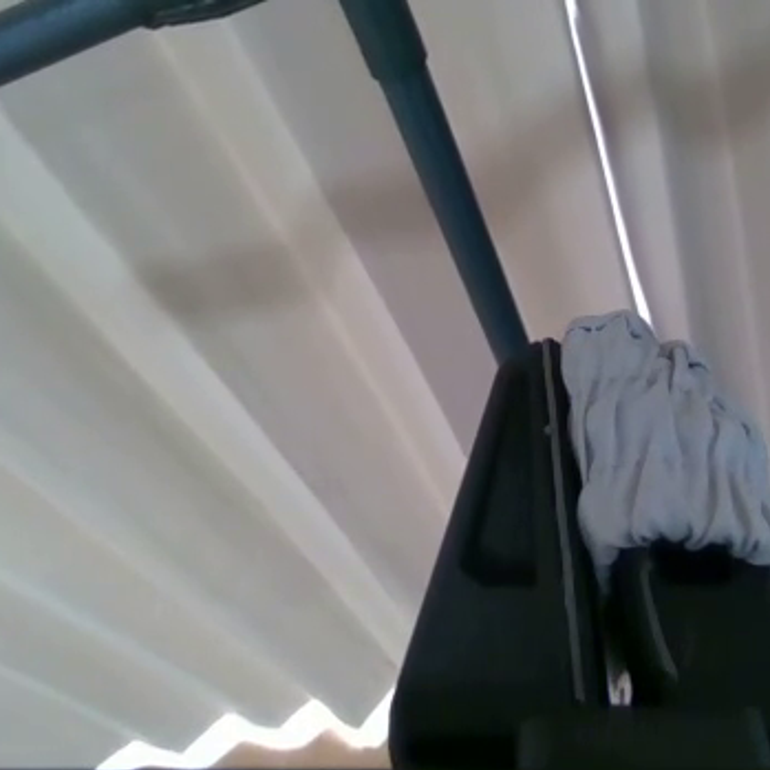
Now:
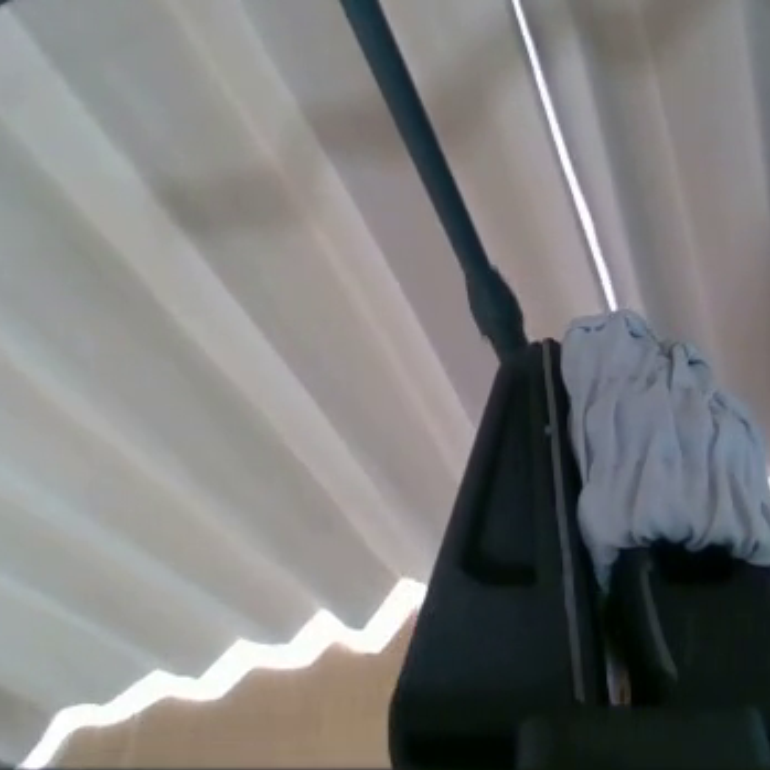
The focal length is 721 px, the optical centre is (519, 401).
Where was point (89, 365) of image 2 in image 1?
[63, 450]
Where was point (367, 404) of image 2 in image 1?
[378, 495]
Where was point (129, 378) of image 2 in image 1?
[108, 464]
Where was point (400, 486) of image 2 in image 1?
[410, 576]
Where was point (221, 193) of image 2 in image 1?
[221, 272]
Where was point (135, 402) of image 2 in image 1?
[116, 488]
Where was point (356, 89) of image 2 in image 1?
[385, 163]
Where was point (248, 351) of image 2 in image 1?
[246, 440]
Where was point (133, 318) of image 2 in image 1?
[114, 403]
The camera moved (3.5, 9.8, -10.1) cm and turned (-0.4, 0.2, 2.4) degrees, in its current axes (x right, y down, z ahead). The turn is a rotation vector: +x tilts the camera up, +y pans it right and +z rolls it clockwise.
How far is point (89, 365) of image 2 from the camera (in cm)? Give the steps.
Same point in image 1: (63, 450)
Lens distortion: small
With the camera's turn undone = (63, 450) rotated by (0.4, -0.2, -2.4) degrees = (62, 464)
Disparity in y = 464 - 365 = 99 px
Pixels from centre = 464 - 401 = 63 px
Depth = (focal length * move down - pixels from centre * move ahead) / disparity = (721 * 9.8 - 63 * (-10.1)) / 99 = (7065.8 - (-636.3)) / 99 = 7702.1 / 99 = 77.8 cm
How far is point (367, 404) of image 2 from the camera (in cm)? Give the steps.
Same point in image 1: (378, 495)
Lens distortion: small
With the camera's turn undone = (378, 495) rotated by (0.4, -0.2, -2.4) degrees = (379, 496)
Disparity in y = 496 - 404 = 92 px
Pixels from centre = 496 - 401 = 95 px
Depth = (focal length * move down - pixels from centre * move ahead) / disparity = (721 * 9.8 - 95 * (-10.1)) / 92 = (7065.8 - (-959.5)) / 92 = 8025.3 / 92 = 87.2 cm
